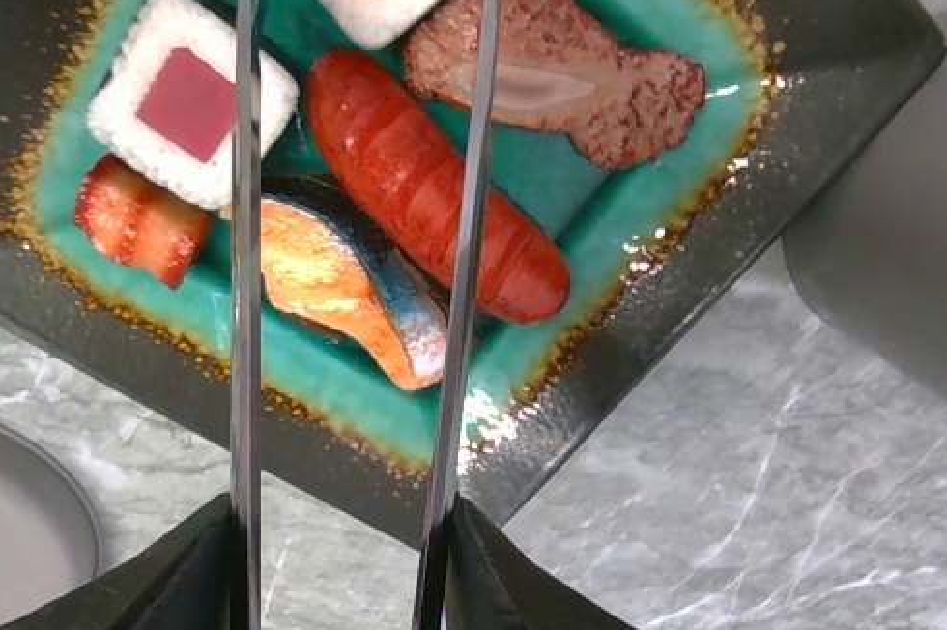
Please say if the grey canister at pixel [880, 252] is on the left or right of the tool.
right
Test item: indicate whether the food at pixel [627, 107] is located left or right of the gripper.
right
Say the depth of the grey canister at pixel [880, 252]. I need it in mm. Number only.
200
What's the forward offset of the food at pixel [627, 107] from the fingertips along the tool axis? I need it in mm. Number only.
113
